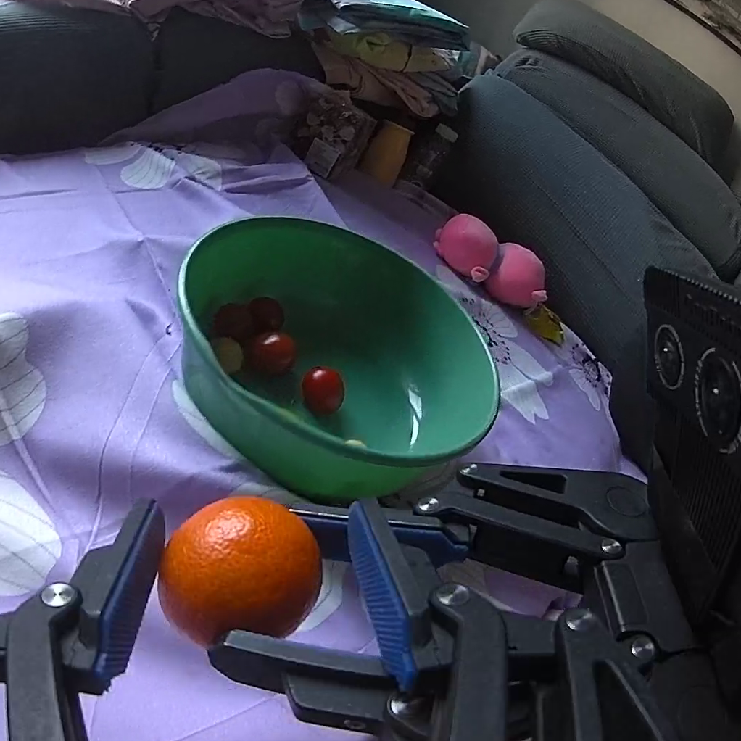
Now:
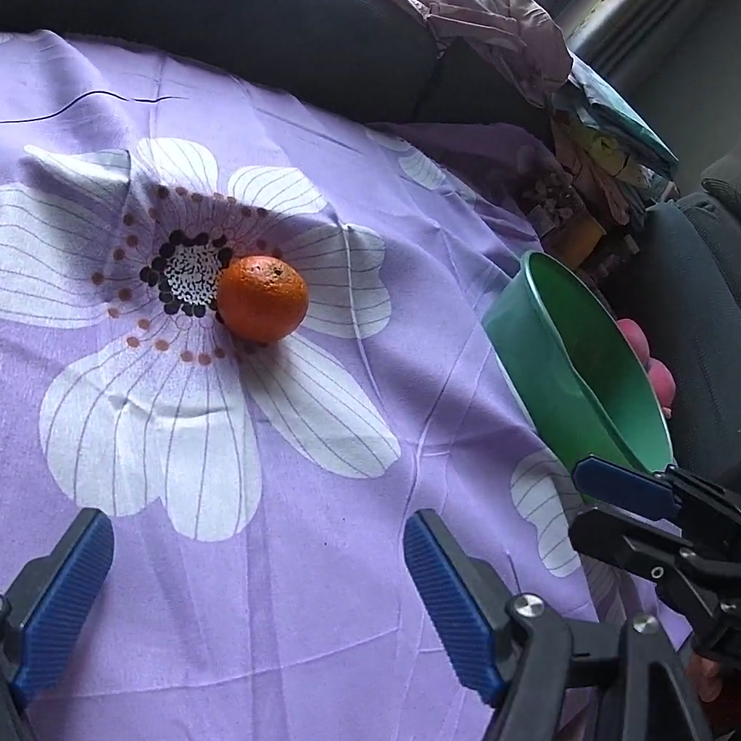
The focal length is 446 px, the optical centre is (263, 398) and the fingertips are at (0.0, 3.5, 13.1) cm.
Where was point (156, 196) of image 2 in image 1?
out of view
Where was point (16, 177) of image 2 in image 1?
out of view
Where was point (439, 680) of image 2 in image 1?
out of view
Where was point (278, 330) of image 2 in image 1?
out of view
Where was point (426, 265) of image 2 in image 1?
[83, 315]
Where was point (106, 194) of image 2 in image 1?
out of view
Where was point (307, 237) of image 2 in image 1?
out of view
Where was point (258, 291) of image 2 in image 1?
out of view
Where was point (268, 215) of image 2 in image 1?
out of view
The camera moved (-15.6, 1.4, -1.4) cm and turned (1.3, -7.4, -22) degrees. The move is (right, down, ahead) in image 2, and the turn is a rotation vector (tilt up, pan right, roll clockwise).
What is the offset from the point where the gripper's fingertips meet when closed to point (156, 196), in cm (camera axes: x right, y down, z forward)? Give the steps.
Same point in image 1: out of view, so can't triangulate
Depth: about 19.8 cm
Right of the camera: about -5.3 cm
Down from the camera: about -9.9 cm
Offset = (right, down, depth) - fingertips = (-5.3, -9.9, 19.8) - (0.0, 3.5, 13.1) = (-5.3, -13.4, 6.7) cm
Is that point where the fingertips would close? no
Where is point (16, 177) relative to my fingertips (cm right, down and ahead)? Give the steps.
Same point in image 1: out of view, so can't triangulate
Depth: about 16.1 cm
Right of the camera: about -11.2 cm
Down from the camera: about -10.0 cm
Offset = (right, down, depth) - fingertips = (-11.2, -10.0, 16.1) - (0.0, 3.5, 13.1) = (-11.2, -13.5, 3.0) cm
Is that point where the fingertips would close? no
